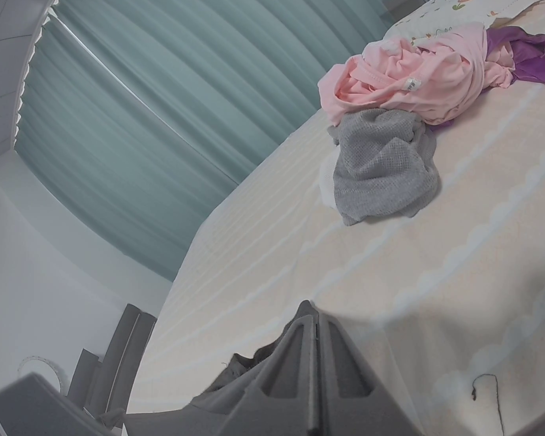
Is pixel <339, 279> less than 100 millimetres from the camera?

No

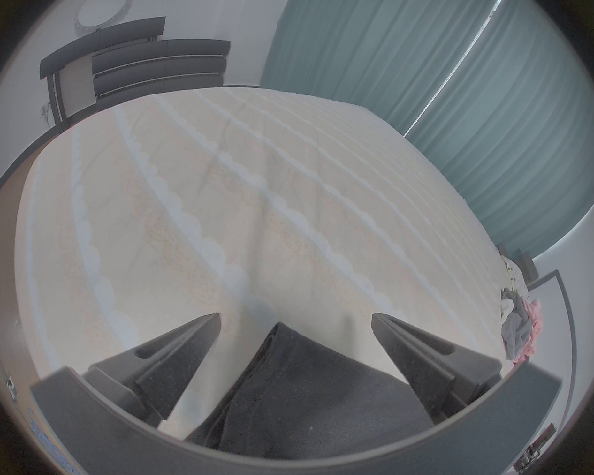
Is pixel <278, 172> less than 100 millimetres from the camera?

No

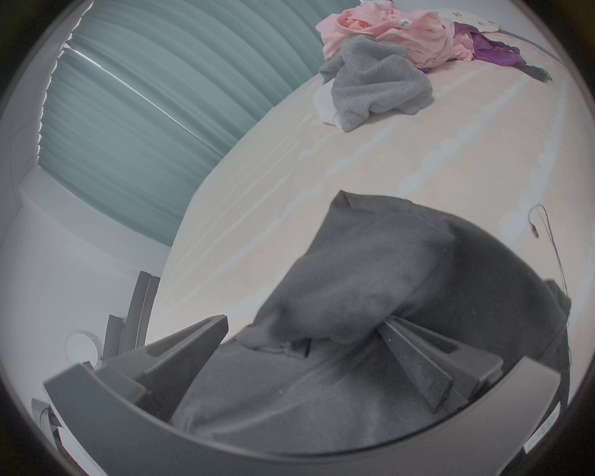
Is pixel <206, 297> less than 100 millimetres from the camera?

No

